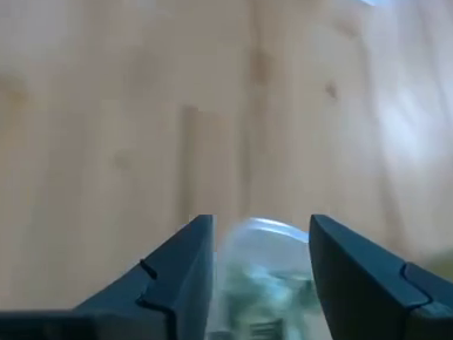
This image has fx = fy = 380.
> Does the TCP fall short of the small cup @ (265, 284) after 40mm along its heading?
yes
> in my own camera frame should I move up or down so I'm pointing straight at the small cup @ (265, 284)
down
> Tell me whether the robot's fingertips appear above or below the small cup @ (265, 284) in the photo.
above
